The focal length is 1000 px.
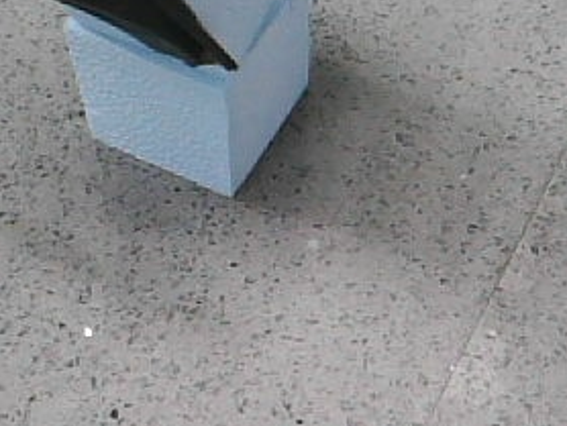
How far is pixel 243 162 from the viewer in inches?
13.92

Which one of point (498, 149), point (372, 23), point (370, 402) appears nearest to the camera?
point (370, 402)

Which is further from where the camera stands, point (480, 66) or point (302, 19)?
point (480, 66)

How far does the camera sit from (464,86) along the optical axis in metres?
0.388

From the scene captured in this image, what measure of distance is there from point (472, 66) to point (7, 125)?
0.180 meters

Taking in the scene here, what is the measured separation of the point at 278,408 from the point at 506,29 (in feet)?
0.618

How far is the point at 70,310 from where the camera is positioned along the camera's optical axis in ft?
1.091

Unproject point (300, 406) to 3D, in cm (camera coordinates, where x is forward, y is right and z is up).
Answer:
(31.4, 0.5, -6.0)

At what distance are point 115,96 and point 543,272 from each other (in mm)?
158

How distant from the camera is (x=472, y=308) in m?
0.333

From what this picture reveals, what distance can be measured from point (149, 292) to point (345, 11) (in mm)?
150

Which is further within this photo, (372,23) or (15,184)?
(372,23)

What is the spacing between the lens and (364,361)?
1.058 ft

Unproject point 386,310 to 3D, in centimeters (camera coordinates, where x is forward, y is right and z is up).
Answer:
(33.3, 3.4, -3.2)

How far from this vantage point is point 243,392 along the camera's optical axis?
0.317 meters

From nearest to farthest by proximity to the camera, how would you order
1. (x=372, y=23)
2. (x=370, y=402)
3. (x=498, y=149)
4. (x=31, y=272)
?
(x=370, y=402) → (x=31, y=272) → (x=498, y=149) → (x=372, y=23)

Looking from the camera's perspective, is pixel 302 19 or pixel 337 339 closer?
pixel 337 339

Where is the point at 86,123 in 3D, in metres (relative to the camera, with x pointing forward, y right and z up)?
(0.376, -0.073, 0.034)

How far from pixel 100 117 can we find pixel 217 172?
0.047 metres

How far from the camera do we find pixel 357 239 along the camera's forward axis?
0.348m

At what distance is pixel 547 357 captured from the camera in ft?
1.061

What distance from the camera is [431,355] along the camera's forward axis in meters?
0.324

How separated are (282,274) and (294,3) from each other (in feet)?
0.300
